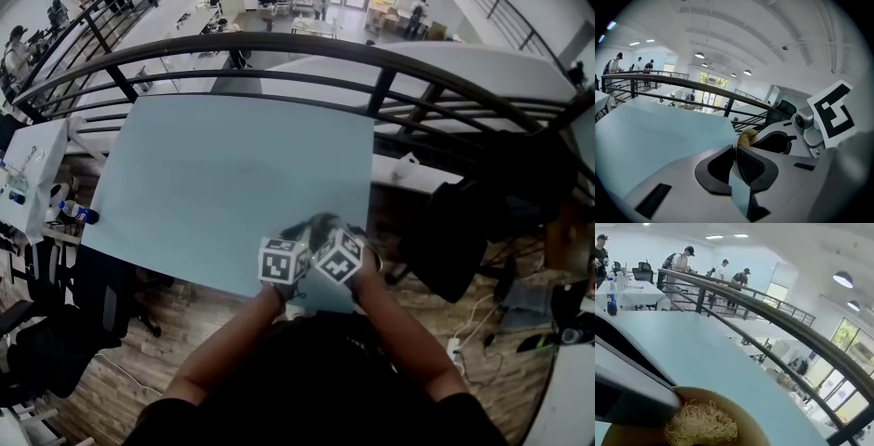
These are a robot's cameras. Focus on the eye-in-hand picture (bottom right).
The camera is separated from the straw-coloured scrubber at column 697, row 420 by 8 cm.
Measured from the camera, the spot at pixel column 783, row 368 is 79 cm away.
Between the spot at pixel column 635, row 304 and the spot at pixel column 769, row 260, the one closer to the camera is the spot at pixel column 635, row 304.
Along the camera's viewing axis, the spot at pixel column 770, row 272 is 565 cm out.
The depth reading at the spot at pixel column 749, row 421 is 9 cm.
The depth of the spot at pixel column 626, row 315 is 74 cm.
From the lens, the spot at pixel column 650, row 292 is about 152 cm away.
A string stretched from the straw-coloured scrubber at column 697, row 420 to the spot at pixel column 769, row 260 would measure 619 cm.
